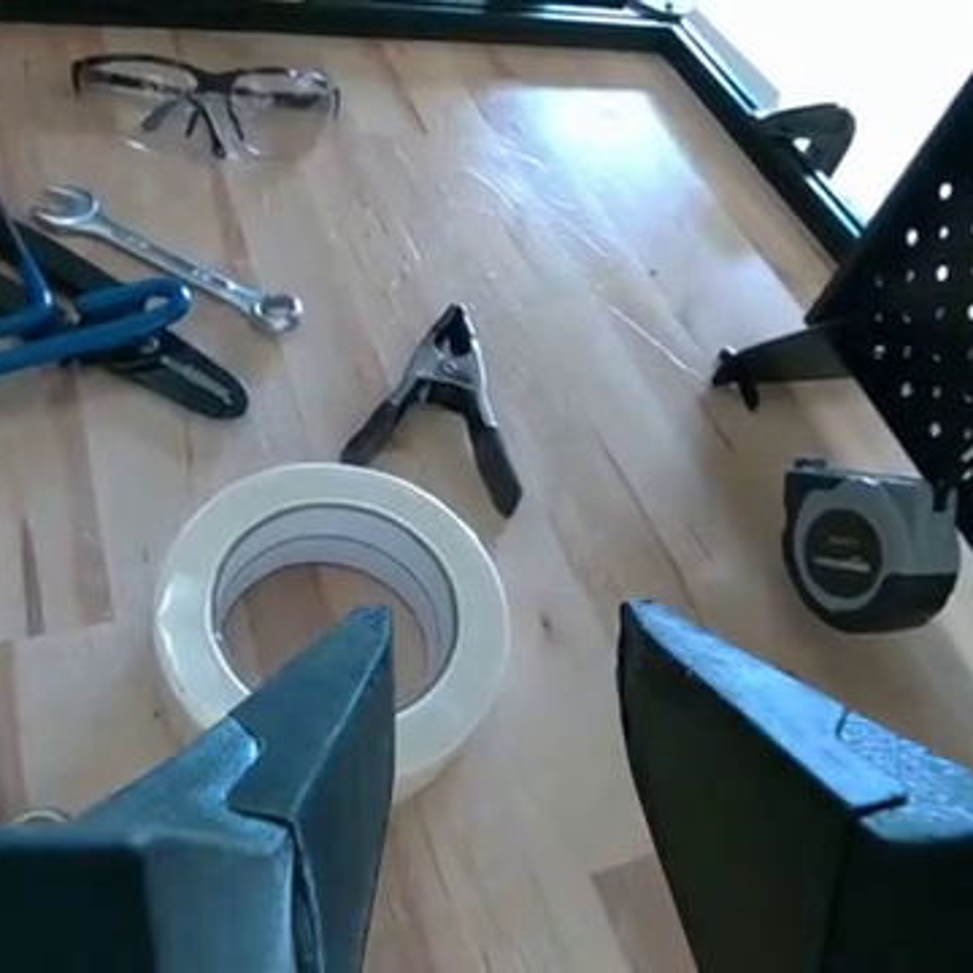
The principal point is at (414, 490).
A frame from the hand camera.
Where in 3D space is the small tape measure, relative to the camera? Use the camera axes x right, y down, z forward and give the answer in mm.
(158, 19, 310)
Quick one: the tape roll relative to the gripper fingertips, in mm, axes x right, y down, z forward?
(-49, 13, 221)
